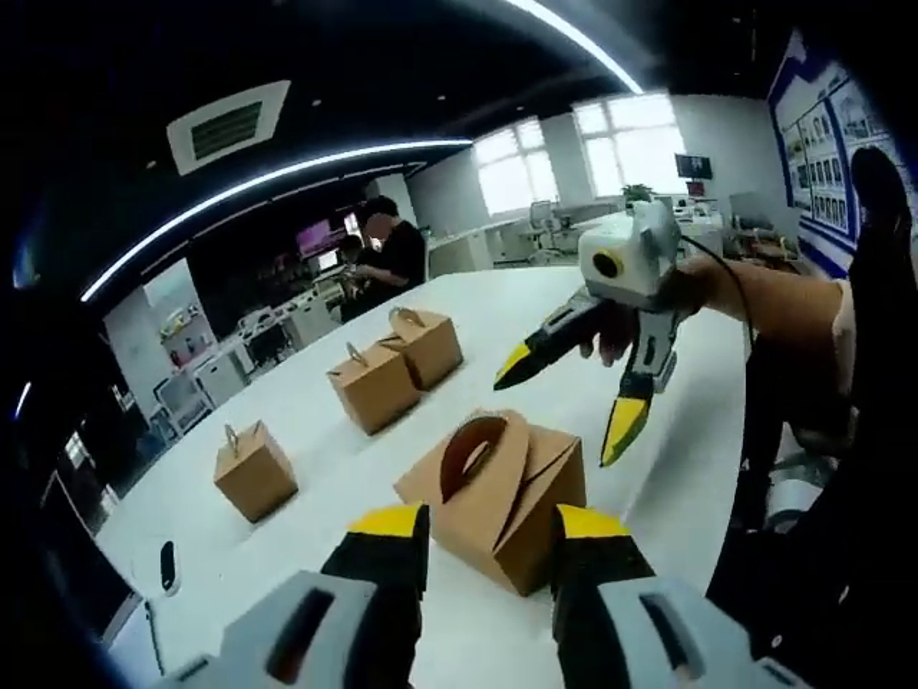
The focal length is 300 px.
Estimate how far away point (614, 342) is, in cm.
27.8
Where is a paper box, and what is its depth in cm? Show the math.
Location: (375, 386)
Endpoints: (351, 345), (395, 418)
Apparent span = sqrt((395 - 351)**2 + (418 - 345)**2) = 85 px
True span ~ 12.1 cm
Distance = focal length * true span / apparent span = 300 * 12.1 / 85 = 42.7 cm
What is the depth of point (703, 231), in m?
1.408
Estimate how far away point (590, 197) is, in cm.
394.5
